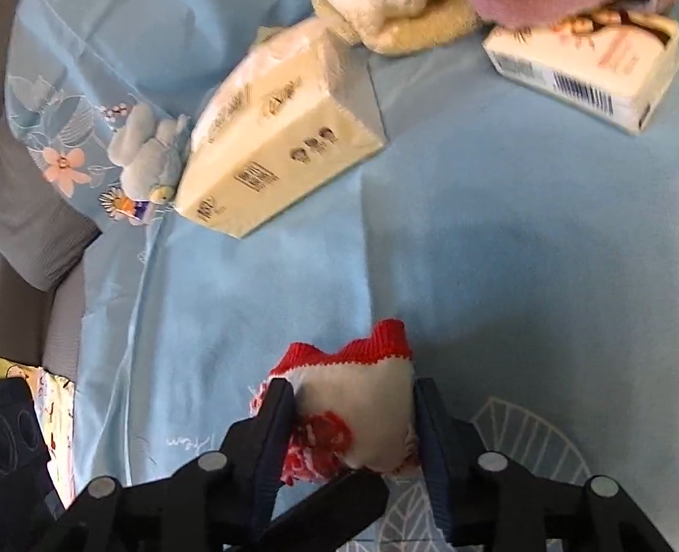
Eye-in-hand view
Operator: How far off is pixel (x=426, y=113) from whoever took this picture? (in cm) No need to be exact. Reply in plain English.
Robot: Approximately 18 cm.
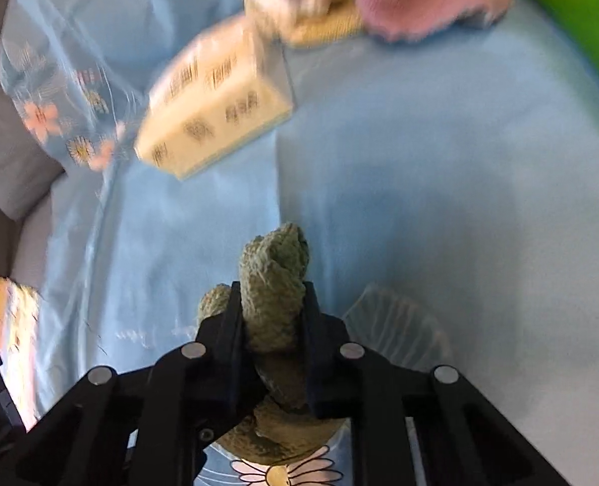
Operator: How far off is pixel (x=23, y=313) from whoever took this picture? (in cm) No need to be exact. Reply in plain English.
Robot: Approximately 45 cm.
